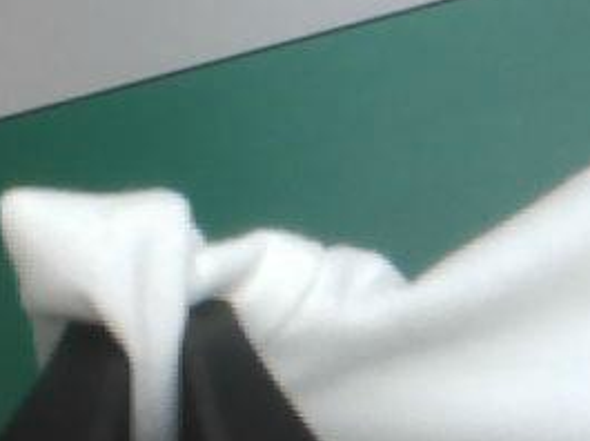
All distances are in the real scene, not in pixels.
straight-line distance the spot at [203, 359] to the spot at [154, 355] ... 7 millimetres
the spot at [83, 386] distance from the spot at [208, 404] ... 11 millimetres
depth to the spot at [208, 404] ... 95 millimetres
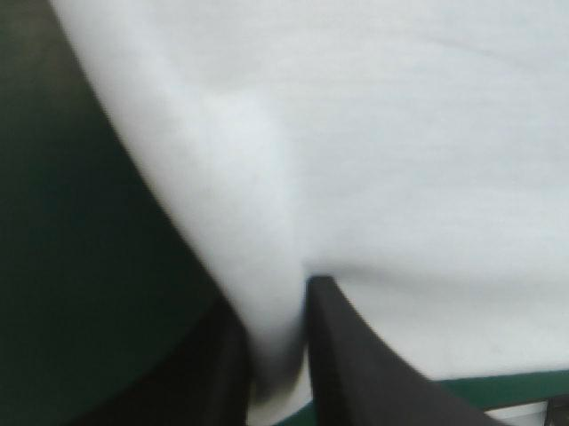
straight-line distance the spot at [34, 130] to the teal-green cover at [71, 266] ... 34 millimetres
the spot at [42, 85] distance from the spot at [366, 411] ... 77 millimetres
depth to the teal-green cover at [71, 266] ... 102 millimetres
